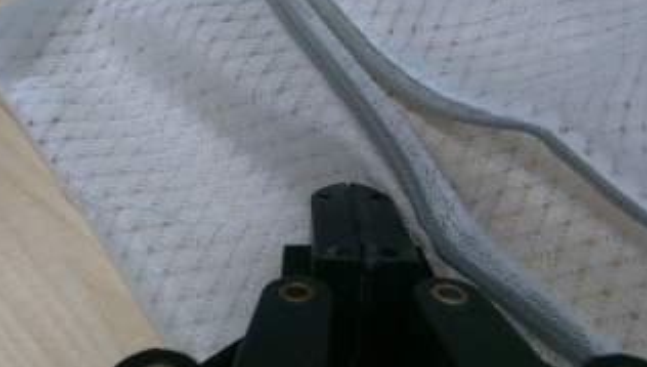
please estimate depth for the laundry bag at (177, 126)
a. 49 mm
b. 23 mm
c. 224 mm
d. 105 mm
-> d
please estimate depth for the grey zipper at (400, 146)
a. 101 mm
b. 57 mm
-> a
please estimate depth for point (84, 361)
a. 100 mm
b. 54 mm
-> a
